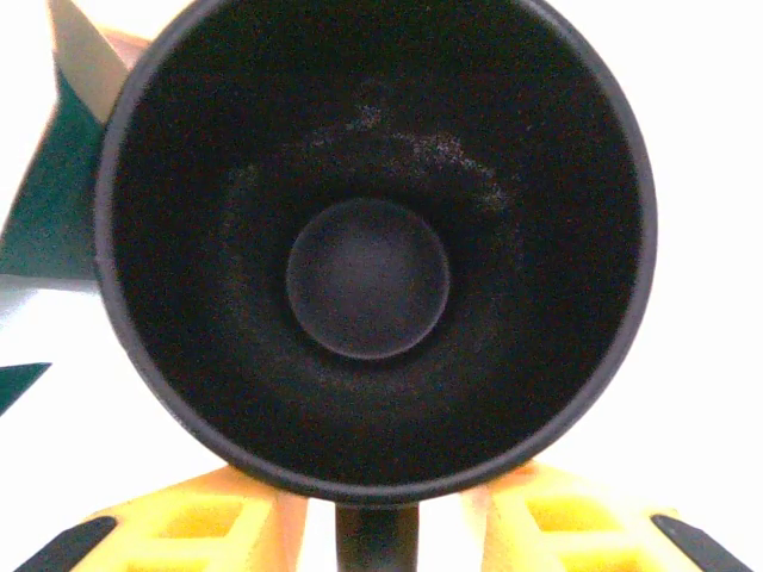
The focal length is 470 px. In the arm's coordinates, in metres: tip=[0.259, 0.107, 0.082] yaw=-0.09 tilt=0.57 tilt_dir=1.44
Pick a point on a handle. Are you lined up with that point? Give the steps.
Handle: at (377, 539)
Spot straight below the gripper: (384, 468)
Error right in the image ≈ -0.002 m
Error up in the image ≈ -0.010 m
Image right, in the arm's axes = (cos(yaw), sin(yaw)) = (cos(-0.09), sin(-0.09)) = (0.996, -0.090)
Image up, in the arm's axes = (-sin(yaw), cos(yaw)) = (0.090, 0.996)
Move = error right × image right + error up × image up = -0.002 × (0.996, -0.090) + (-0.010) × (0.090, 0.996) = (-0.003, -0.010) m
New position = tip + move = (0.259, 0.107) + (-0.003, -0.010) = (0.256, 0.097) m
Distance to move = √((-0.003)² + (-0.010)²) = 0.010 m
Lined up (within 0.02 m)? 0.010 < 0.02, so yes
